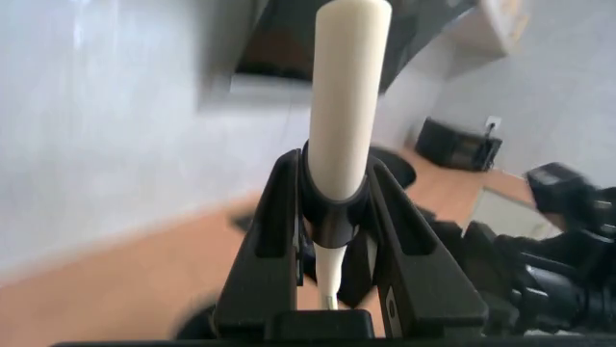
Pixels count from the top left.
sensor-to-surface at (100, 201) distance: 0.654 meters
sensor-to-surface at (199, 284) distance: 0.641 meters
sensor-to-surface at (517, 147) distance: 1.459 meters
